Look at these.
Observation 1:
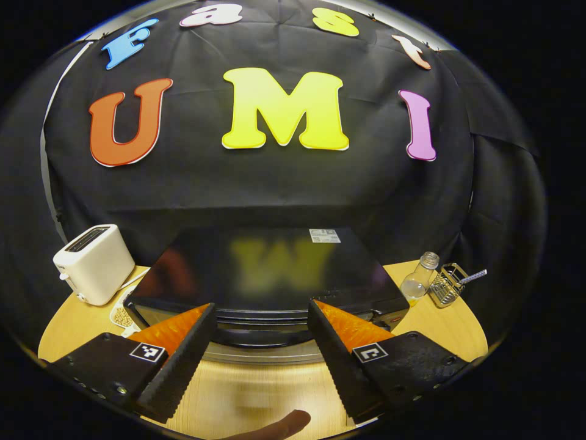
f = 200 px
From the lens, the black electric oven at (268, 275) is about 20.3 cm away.
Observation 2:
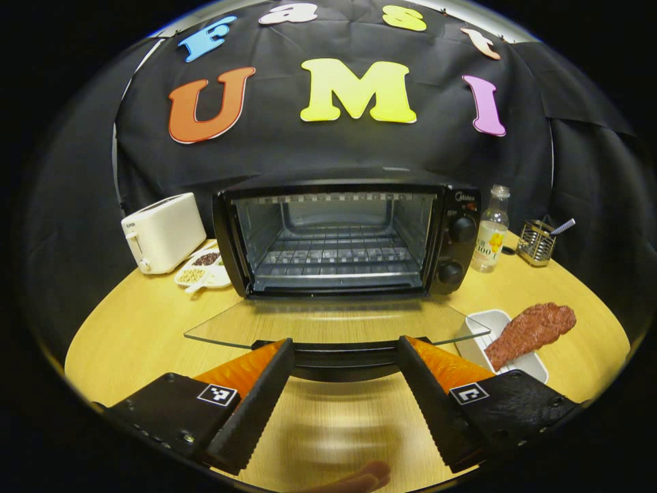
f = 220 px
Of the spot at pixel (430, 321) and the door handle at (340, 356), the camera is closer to the door handle at (340, 356).
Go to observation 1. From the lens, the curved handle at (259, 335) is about 14.8 cm away.
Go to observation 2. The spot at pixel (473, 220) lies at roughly 21.7 cm from the camera.
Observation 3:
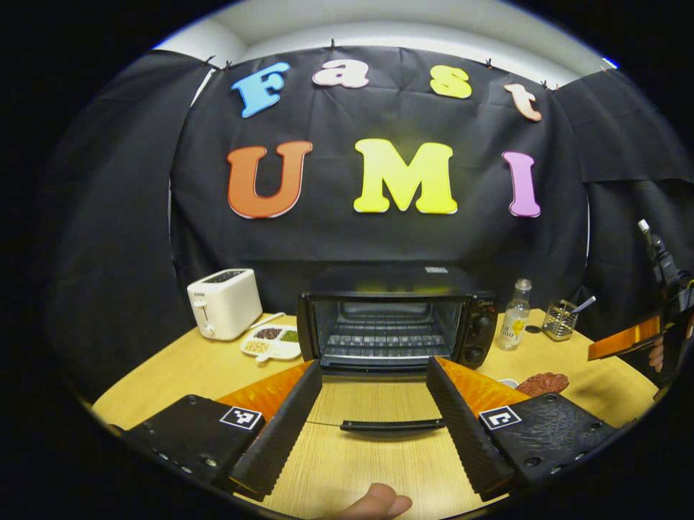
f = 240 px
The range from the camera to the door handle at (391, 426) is 21.6 cm.
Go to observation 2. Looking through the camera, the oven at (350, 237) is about 42.3 cm away.
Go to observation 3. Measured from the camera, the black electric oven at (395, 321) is 51.1 cm away.
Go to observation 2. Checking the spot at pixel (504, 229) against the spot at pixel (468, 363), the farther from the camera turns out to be the spot at pixel (504, 229).
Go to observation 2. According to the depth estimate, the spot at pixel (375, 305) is 29.8 cm from the camera.
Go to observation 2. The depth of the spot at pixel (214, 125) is 47.4 cm.
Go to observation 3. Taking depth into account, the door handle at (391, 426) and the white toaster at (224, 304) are 43.7 cm apart.
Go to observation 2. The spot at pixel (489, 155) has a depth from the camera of 49.6 cm.
